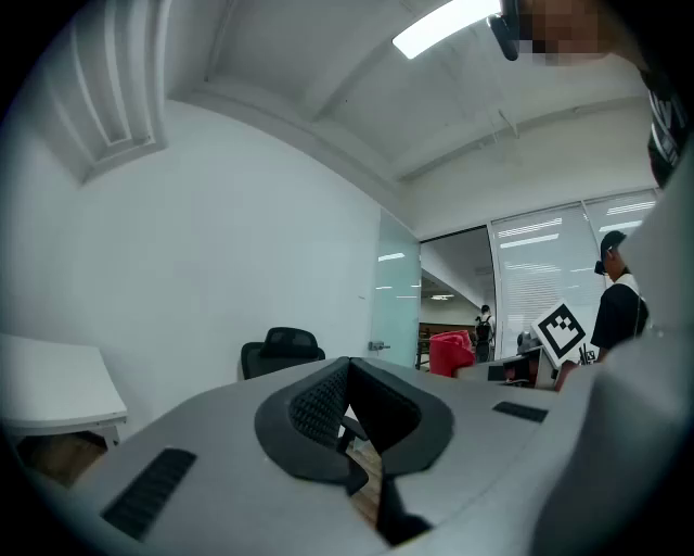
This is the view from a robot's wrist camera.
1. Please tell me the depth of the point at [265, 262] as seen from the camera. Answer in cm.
~98.8 cm
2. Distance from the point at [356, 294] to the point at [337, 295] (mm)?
~194 mm
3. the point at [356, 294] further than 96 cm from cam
yes
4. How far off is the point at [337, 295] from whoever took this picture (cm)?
~130.7 cm
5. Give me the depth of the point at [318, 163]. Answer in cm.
~135.1 cm
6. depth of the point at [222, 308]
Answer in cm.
~79.5 cm
